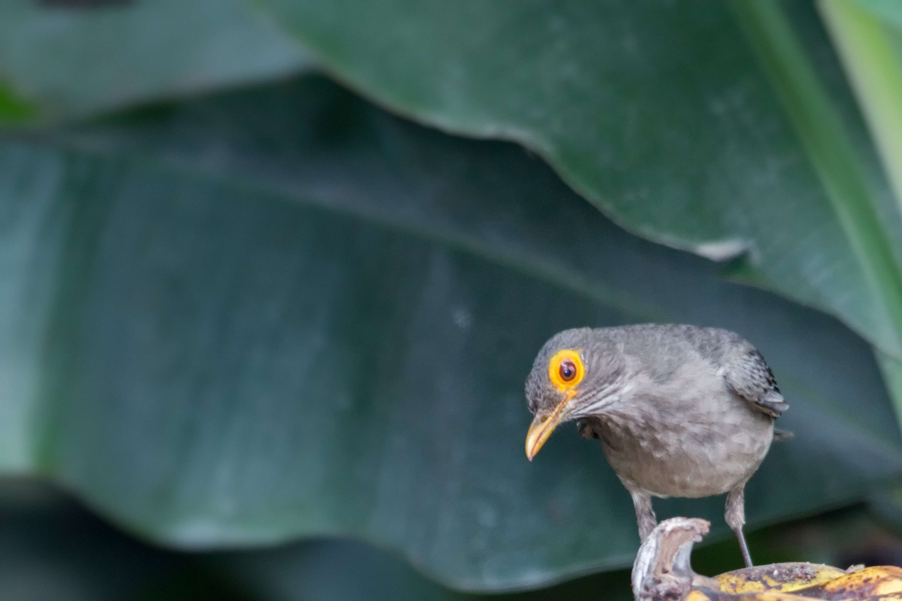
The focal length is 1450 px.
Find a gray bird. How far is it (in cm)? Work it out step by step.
Position in the image: (661, 408)
Opposite edges: (532, 365), (768, 446)
Size in the image = √((768 - 532)² + (446 - 365)²) = 250 px
Real size ≈ 10.5 cm
Depth = focal length · real size / size in the image = 1450 · 10.5 / 250 = 60.9 cm
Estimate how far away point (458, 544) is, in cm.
65.4
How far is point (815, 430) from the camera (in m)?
0.604
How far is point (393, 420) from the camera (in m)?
0.785
